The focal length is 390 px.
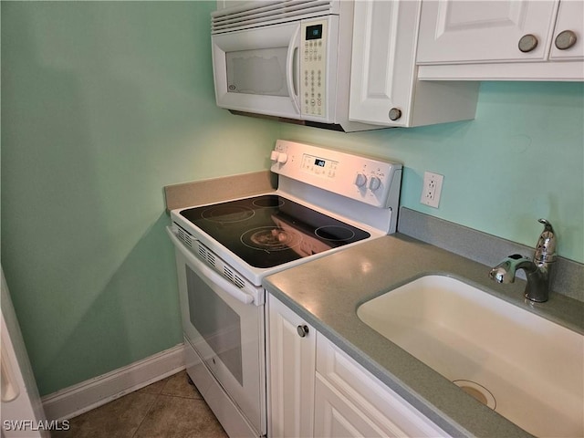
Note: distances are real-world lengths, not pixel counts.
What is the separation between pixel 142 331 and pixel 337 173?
48.0 inches

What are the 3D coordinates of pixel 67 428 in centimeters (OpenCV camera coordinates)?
(-101, 94, 177)

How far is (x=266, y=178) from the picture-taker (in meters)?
2.06

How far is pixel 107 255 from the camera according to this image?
1717 mm

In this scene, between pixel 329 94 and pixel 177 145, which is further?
pixel 177 145

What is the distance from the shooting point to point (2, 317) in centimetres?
101

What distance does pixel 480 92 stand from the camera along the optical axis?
1.20 meters

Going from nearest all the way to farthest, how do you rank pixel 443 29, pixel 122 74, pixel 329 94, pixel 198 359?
pixel 443 29 → pixel 329 94 → pixel 122 74 → pixel 198 359

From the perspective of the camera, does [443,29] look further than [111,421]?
No

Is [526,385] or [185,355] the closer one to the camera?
[526,385]

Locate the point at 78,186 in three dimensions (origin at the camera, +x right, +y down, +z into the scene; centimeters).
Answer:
(-85, -13, 157)

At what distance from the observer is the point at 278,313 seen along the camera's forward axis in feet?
3.89

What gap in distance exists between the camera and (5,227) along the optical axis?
1.46 meters

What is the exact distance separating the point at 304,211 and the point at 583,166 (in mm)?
1042

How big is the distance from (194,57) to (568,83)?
1.37 m

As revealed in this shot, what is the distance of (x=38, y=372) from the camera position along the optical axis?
66.7 inches

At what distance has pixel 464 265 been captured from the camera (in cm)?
127

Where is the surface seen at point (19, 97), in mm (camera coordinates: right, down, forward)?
(-955, -427, 1378)

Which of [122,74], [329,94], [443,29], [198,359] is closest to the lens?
[443,29]

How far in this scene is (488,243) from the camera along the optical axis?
125 cm

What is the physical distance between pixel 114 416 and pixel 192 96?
1513 millimetres

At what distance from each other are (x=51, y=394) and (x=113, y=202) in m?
0.92

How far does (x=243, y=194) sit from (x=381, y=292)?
105 centimetres
